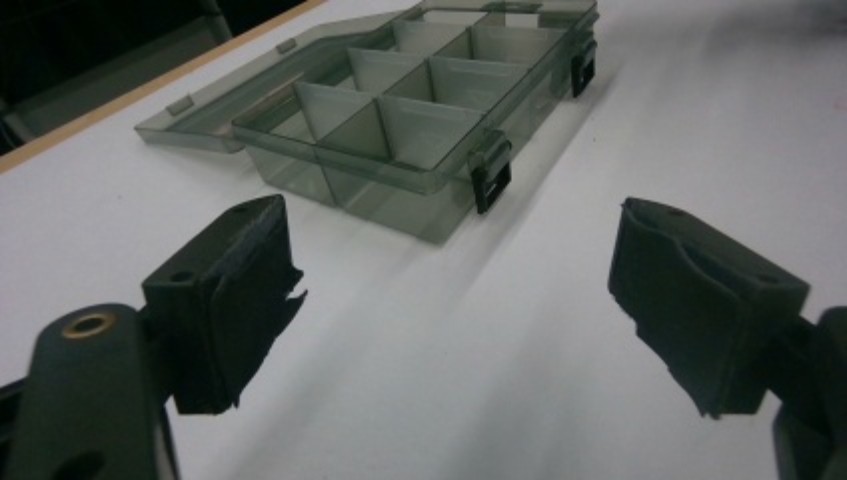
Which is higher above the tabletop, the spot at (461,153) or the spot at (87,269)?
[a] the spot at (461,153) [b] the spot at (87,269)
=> [a] the spot at (461,153)
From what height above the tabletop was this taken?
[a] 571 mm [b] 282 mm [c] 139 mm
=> [c] 139 mm
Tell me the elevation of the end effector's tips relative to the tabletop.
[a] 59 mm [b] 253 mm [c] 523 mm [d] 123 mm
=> [a] 59 mm
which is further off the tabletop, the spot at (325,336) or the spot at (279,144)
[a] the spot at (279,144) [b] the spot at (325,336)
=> [a] the spot at (279,144)
